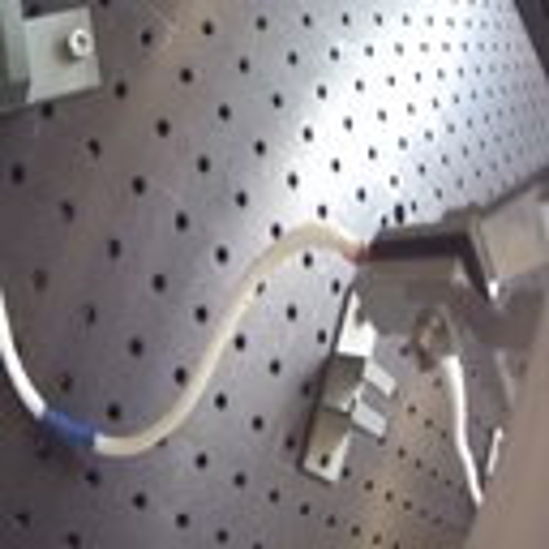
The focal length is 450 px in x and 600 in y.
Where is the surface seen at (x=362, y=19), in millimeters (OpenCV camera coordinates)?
(57, -131, 283)

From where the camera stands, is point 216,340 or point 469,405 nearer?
point 216,340

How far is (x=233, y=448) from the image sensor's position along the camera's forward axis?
0.739 ft

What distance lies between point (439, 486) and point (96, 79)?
1.059 ft

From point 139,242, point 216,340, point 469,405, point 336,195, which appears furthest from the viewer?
point 469,405

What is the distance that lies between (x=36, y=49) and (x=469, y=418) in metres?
0.367

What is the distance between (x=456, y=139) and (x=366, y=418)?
8.06 inches

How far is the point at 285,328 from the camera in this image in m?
0.244

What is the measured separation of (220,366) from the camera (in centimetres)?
22.1

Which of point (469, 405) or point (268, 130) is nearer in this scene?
point (268, 130)

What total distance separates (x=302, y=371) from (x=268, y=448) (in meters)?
0.038

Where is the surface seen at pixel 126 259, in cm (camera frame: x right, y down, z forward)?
(-6.8, -0.6, 19.3)

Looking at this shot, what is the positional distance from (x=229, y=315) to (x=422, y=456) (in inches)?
8.58

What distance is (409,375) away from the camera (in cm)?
30.8

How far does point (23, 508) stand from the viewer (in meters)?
0.163

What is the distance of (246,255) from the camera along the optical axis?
23.0 centimetres

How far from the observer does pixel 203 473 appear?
8.46 inches

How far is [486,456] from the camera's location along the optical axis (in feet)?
1.248

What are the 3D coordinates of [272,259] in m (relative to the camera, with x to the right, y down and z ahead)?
(-0.002, -0.005, 0.154)

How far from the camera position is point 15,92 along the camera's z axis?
150 mm

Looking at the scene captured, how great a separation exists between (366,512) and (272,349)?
0.118m

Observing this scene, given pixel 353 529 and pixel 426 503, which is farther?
pixel 426 503

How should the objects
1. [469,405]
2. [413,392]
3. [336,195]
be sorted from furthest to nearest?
[469,405]
[413,392]
[336,195]
